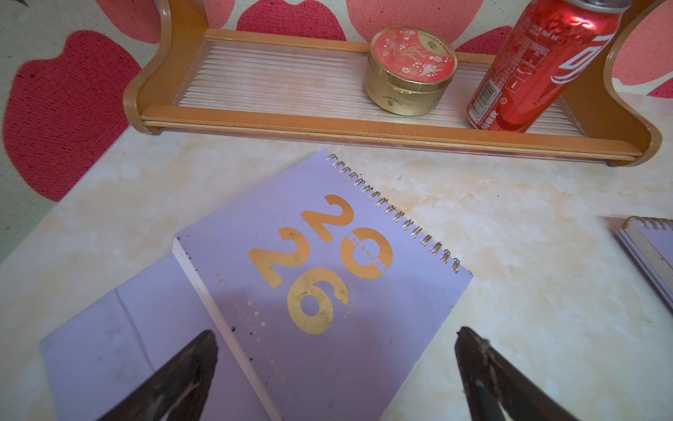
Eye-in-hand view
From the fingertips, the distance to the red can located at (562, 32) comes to 25 centimetres.
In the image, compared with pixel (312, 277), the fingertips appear lower.
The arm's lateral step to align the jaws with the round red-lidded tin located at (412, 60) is 9 centimetres right.
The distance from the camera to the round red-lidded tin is 25 centimetres.
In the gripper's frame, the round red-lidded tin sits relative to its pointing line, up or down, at 11 centimetres up.
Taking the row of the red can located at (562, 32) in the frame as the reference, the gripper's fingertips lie below it.
